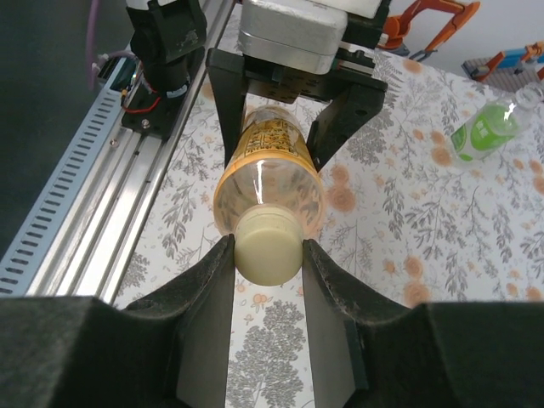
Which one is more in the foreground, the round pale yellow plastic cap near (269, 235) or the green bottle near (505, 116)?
the round pale yellow plastic cap

